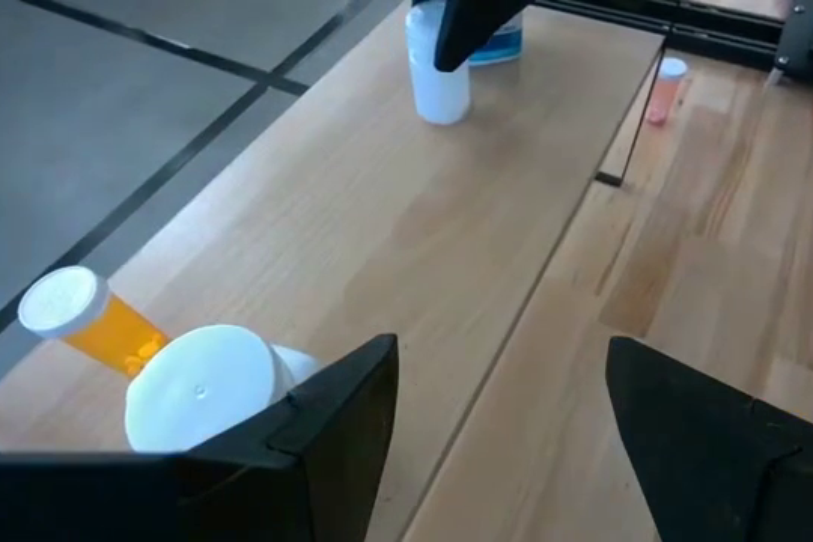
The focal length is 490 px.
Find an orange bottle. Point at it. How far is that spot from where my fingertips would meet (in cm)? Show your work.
Where the fingertips would meet: pixel (513, 360), depth ≈ 11.0 cm
Orange bottle: pixel (88, 319), depth ≈ 16.7 cm
Ahead = object depth - fingertip depth = 16.7 - 11.0 = 5.7 cm
Right of the fingertips ≈ -14.2 cm
Down from the fingertips ≈ -0.4 cm
Straight-line distance = √(ahead² + right² + down²) = √(5.7² + (-14.2)² + (-0.4)²) = 15.3 cm
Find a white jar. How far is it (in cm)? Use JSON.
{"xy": [202, 386], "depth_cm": 12.5}
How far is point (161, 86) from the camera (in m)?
2.003
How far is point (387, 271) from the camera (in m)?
0.244
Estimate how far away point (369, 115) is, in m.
0.309
